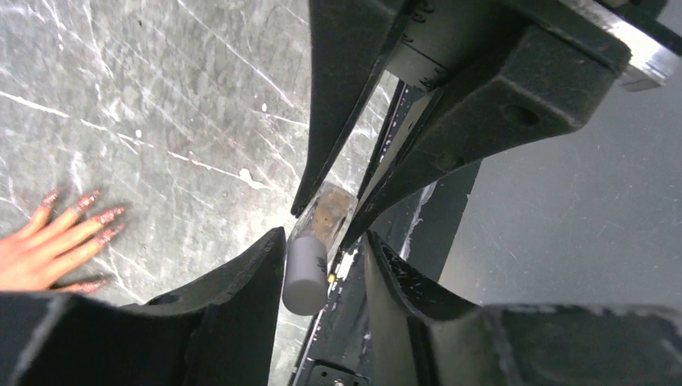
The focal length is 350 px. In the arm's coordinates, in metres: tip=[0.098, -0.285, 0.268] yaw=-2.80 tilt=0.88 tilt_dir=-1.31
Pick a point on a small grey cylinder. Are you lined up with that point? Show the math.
Small grey cylinder: at (304, 293)
Where the gripper would land if lowered straight down: (315, 208)
Offset right in the image ≈ -0.008 m
Offset up in the image ≈ -0.017 m
Image right, in the arm's axes = (cos(yaw), sin(yaw)) = (cos(-2.80), sin(-2.80)) = (-0.942, -0.335)
Image up, in the arm's axes = (-sin(yaw), cos(yaw)) = (0.335, -0.942)
Move = offset right × image right + offset up × image up = -0.008 × (-0.942, -0.335) + (-0.017) × (0.335, -0.942) = (0.002, 0.019) m
Target = tip + move = (0.098, -0.285) + (0.002, 0.019) = (0.100, -0.266) m
Distance to move = √(0.002² + 0.019²) = 0.019 m
Lined up (within 0.02 m)? 0.019 < 0.02, so yes
